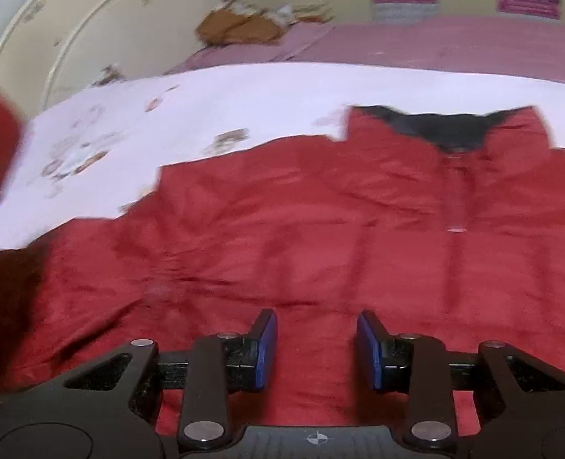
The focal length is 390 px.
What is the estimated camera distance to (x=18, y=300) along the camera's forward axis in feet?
0.800

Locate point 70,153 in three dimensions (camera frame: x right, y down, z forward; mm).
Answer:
(-307, -108, 491)

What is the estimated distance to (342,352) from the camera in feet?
0.619

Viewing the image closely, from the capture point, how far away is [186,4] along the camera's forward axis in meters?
1.469

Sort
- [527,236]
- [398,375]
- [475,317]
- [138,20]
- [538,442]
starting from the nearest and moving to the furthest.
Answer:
[538,442] < [398,375] < [475,317] < [527,236] < [138,20]

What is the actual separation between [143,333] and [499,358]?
0.202 meters

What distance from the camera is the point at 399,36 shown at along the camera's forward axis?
1488 mm

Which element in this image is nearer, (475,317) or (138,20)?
(475,317)

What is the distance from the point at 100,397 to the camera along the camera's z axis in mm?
65

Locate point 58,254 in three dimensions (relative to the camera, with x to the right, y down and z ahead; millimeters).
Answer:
(-183, 20, 276)

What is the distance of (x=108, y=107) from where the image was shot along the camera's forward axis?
0.587 metres

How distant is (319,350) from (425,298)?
0.215 feet

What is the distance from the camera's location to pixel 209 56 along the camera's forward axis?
1548mm

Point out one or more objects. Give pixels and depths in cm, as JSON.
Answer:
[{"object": "white floral bedspread", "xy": [225, 96], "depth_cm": 50.0}, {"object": "pink sheet", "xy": [474, 38], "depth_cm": 127.6}, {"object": "cream headboard", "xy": [110, 8], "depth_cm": 113.1}]

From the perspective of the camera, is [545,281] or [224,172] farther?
[224,172]

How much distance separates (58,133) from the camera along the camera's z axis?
0.570 meters

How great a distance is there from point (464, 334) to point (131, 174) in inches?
14.18

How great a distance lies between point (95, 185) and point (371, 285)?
334 millimetres
